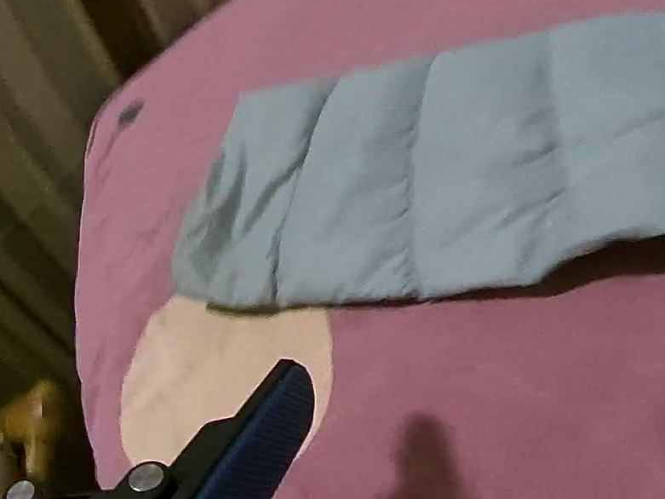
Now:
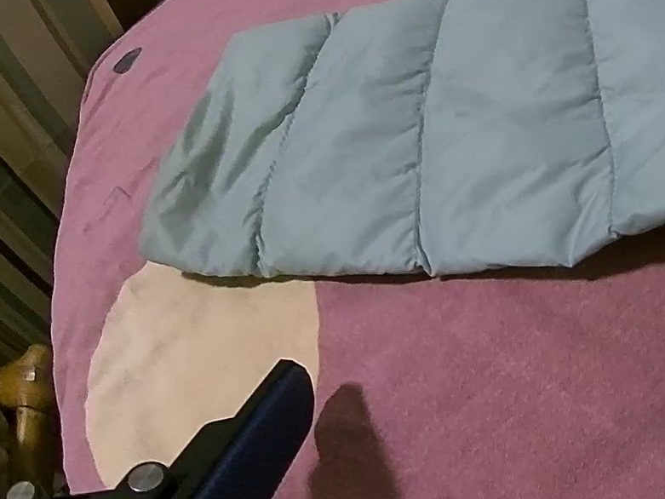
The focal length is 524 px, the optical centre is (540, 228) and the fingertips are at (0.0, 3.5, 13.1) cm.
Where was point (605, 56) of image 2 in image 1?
[563, 112]
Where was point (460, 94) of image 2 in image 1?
[443, 148]
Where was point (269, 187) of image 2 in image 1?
[284, 231]
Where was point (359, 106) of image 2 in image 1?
[358, 161]
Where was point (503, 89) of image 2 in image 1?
[479, 143]
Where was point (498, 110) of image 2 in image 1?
[474, 161]
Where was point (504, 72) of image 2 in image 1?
[479, 129]
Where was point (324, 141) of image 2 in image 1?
[329, 192]
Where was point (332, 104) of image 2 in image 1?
[334, 160]
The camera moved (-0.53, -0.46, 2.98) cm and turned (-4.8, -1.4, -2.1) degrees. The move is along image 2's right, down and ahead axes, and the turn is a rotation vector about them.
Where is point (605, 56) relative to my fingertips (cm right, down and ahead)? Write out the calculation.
In image 1: (563, 112)
Lens distortion: too large to triangulate
Depth ≈ 14.7 cm
Right of the camera ≈ 1.9 cm
Down from the camera ≈ -5.1 cm
Offset = (right, down, depth) − fingertips = (1.9, -5.1, 14.7) − (0.0, 3.5, 13.1) = (1.9, -8.6, 1.6) cm
Between the fingers? no
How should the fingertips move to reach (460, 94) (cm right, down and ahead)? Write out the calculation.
In image 1: (443, 148)
Lens distortion: small
With the camera's turn undone = (443, 148) rotated by (4.8, 1.4, 2.1) degrees = (459, 99)
Parallax in y = 99 − 94 = 5 px, too small to triangulate
Depth ≈ 14.8 cm
Right of the camera = (x − centre x) × depth / focal length = (460 − 540) × 14.8 / 524 = -2.3 cm
Down from the camera = (y − centre y) × depth / focal length = (94 − 228) × 14.8 / 524 = -3.8 cm
Offset = (right, down, depth) − fingertips = (-2.3, -3.8, 14.8) − (0.0, 3.5, 13.1) = (-2.3, -7.3, 1.7) cm
Between the fingers? no
